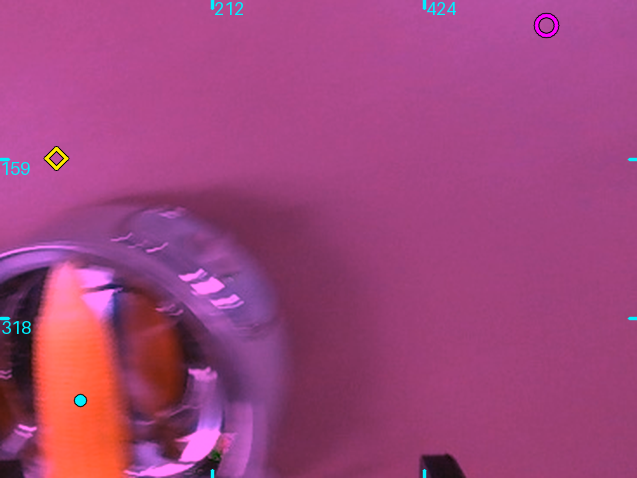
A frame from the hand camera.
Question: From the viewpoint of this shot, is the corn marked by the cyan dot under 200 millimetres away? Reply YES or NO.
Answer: NO

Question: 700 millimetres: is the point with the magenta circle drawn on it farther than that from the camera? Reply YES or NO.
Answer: NO

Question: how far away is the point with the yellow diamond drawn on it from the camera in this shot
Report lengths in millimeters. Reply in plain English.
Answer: Around 516 millimetres.

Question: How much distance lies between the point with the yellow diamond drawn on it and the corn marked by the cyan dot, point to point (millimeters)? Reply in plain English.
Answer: Looks like 204 millimetres.

